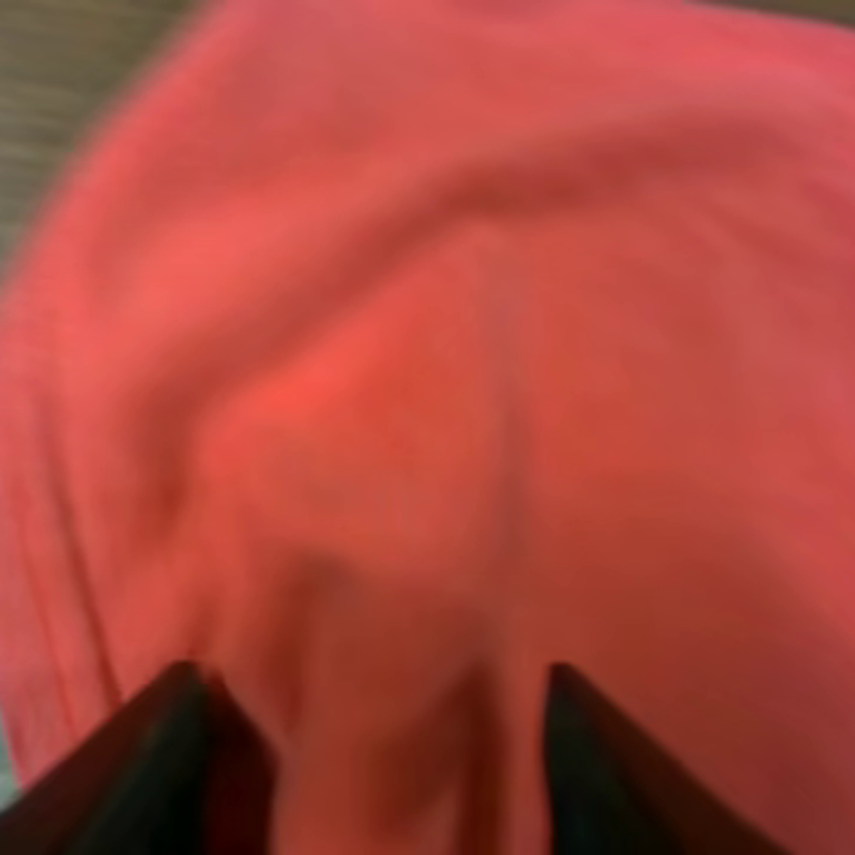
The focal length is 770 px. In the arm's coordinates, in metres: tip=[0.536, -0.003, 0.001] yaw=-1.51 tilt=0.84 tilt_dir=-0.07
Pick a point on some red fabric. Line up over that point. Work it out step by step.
Red fabric: pixel (559, 333)
Going straight down, the gripper lands at: (362, 703)
Error right in the image ≈ 0.033 m
Error up in the image ≈ 0.060 m
Image right, in the arm's axes = (cos(yaw), sin(yaw)) = (cos(-1.51), sin(-1.51)) = (0.061, -0.998)
Image up, in the arm's axes = (-sin(yaw), cos(yaw)) = (0.998, 0.061)
Move = error right × image right + error up × image up = 0.033 × (0.061, -0.998) + 0.060 × (0.998, 0.061) = (0.062, -0.029) m
Goal = tip + move = (0.536, -0.003) + (0.062, -0.029) = (0.598, -0.032) m
Length of the move = √(0.062² + (-0.029)²) = 0.068 m
Lined up already (within 0.02 m)? 0.068 ≥ 0.02, so no
